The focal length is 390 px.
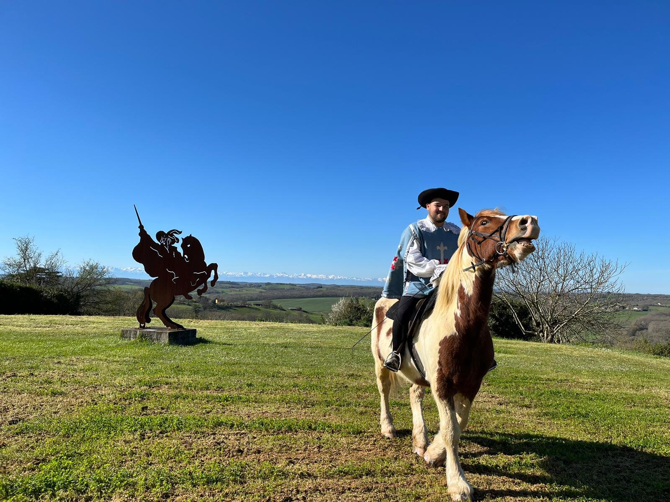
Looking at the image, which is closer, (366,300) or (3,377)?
(3,377)

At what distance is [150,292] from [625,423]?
1243cm

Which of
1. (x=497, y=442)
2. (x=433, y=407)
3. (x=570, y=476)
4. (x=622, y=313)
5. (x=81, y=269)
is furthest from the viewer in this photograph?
(x=81, y=269)

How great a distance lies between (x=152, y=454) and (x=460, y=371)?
3349 mm

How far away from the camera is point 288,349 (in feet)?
42.2

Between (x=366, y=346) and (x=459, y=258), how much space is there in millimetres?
12173

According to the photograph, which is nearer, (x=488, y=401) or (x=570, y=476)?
(x=570, y=476)

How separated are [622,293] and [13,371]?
31.1 metres

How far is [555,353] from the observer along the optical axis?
14.7 m

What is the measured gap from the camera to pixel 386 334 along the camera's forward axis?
4891mm

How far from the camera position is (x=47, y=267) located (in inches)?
1359

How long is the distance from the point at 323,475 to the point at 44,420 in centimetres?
382

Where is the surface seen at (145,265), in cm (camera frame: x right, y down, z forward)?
(-606, 45, 1249)

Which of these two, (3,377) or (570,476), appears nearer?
(570,476)

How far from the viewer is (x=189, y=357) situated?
10.1 metres

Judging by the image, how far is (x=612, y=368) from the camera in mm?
11281

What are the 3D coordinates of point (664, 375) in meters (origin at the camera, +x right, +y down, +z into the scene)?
(8.63, 3.27, 10.23)

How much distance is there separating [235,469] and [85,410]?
2995mm

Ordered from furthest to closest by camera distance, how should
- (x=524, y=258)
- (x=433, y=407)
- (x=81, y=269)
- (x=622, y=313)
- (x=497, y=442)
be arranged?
1. (x=81, y=269)
2. (x=622, y=313)
3. (x=433, y=407)
4. (x=497, y=442)
5. (x=524, y=258)

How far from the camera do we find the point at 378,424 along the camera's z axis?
5.49m

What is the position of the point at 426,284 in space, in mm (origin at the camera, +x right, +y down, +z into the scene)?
(1060, 392, 4543)

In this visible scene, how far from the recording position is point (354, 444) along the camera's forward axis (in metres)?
4.74

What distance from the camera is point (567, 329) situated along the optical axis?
2678 cm
